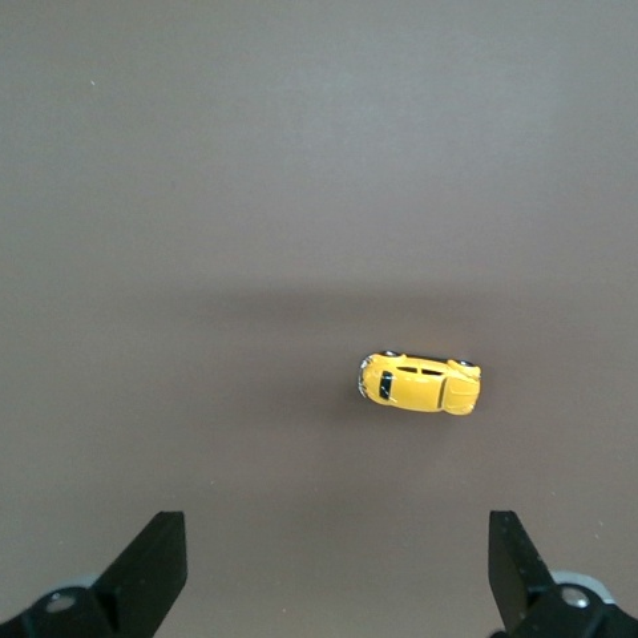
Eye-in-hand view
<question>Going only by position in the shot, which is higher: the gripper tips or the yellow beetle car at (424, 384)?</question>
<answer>the yellow beetle car at (424, 384)</answer>
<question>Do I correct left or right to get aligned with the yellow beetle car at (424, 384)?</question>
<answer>right</answer>
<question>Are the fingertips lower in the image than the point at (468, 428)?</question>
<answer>yes</answer>
